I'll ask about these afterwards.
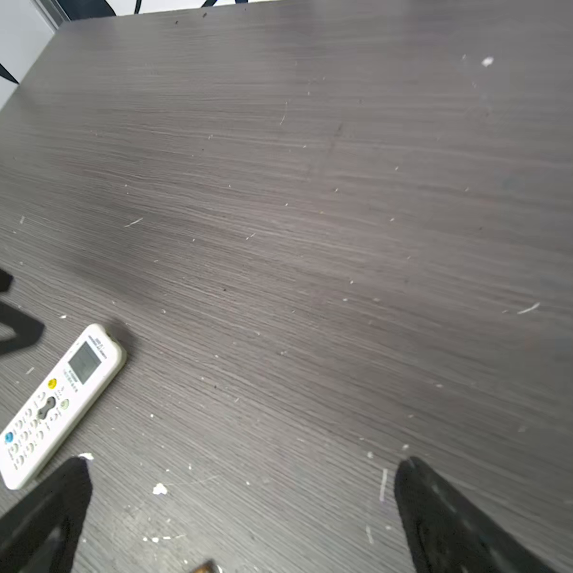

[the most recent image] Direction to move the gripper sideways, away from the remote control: right.
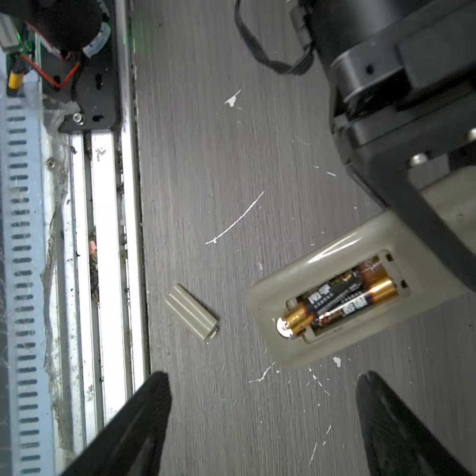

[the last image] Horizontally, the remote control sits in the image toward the right.
